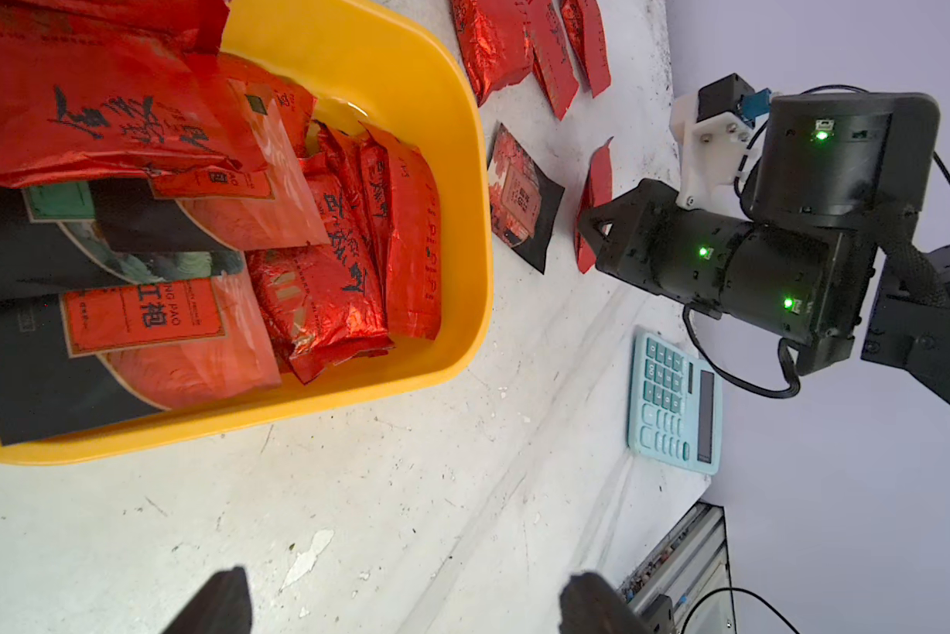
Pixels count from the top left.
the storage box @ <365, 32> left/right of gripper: left
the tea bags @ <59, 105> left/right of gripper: left
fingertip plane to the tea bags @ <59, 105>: 9.7 centimetres
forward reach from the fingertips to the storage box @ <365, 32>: 20.9 centimetres
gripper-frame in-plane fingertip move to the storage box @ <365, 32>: left 2.2 centimetres, up 8.5 centimetres
